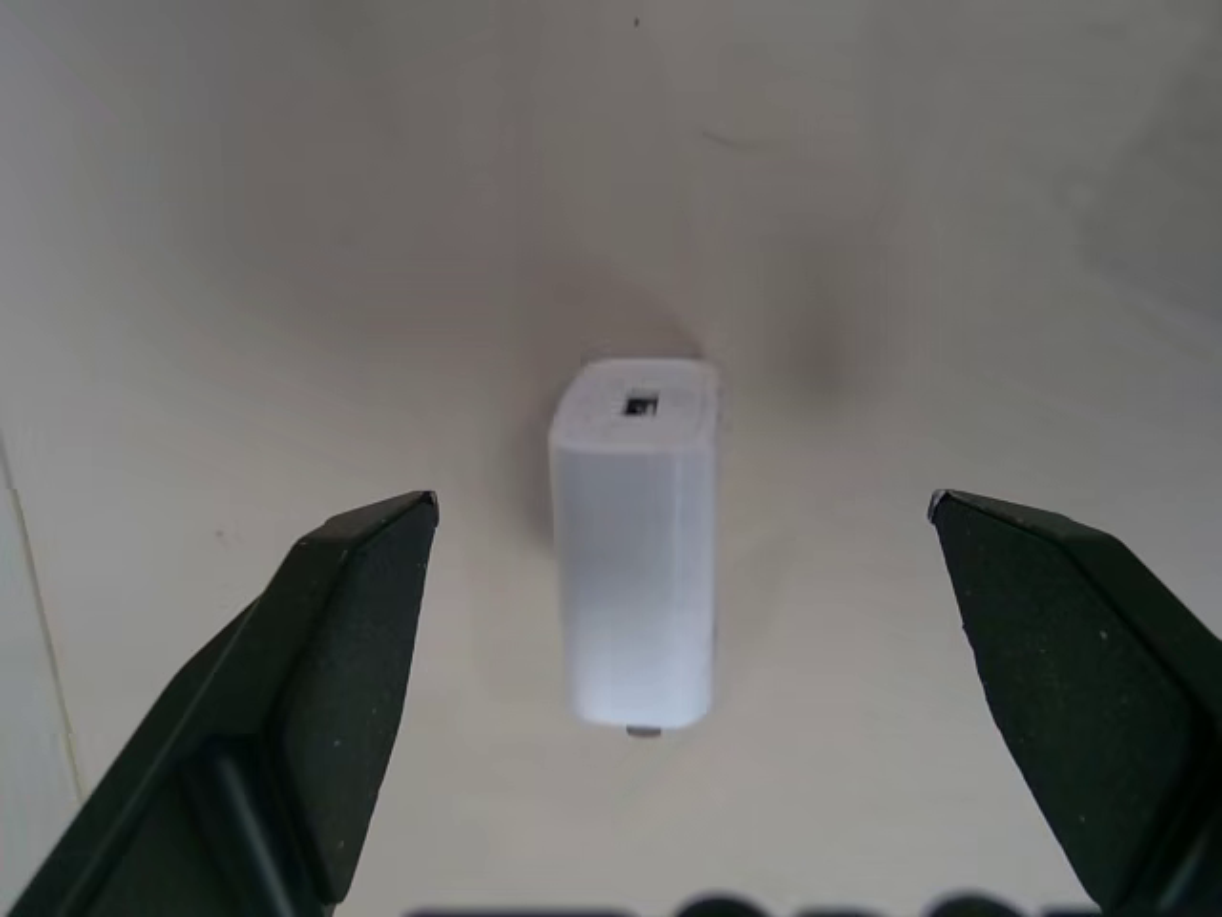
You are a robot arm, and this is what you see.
* **the white charger width (real):** 24 mm
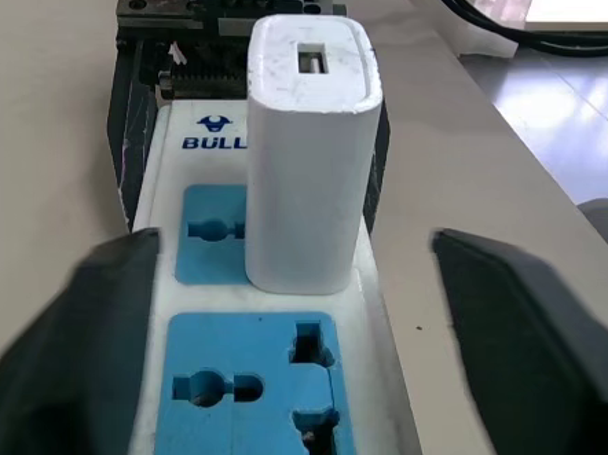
* **the charger width (real):** 24 mm
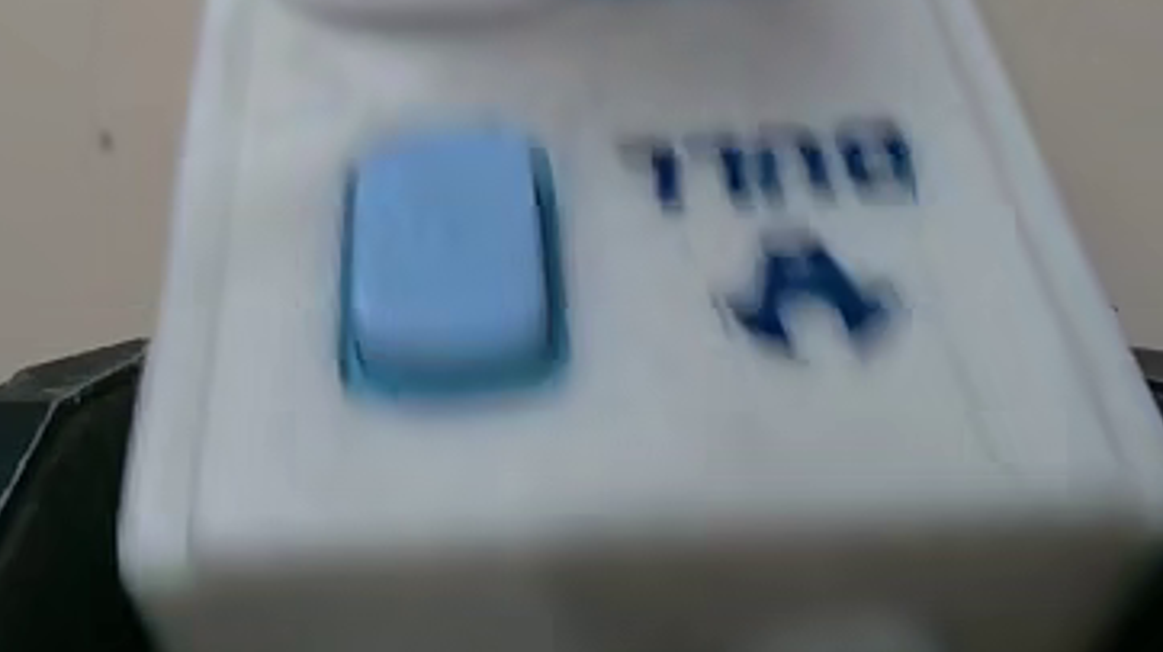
* **the blue switch width (real):** 13 mm
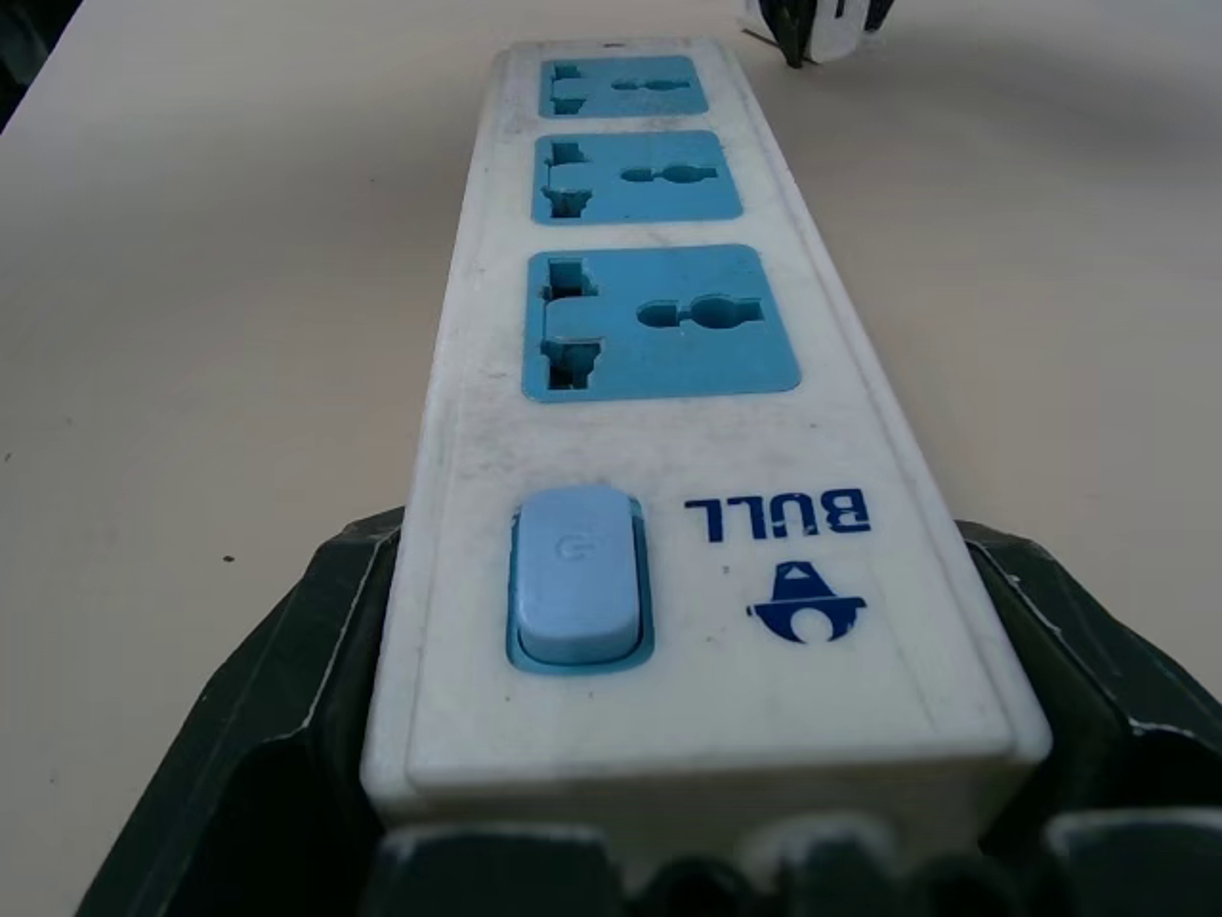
* **the pale blue switch width (real):** 11 mm
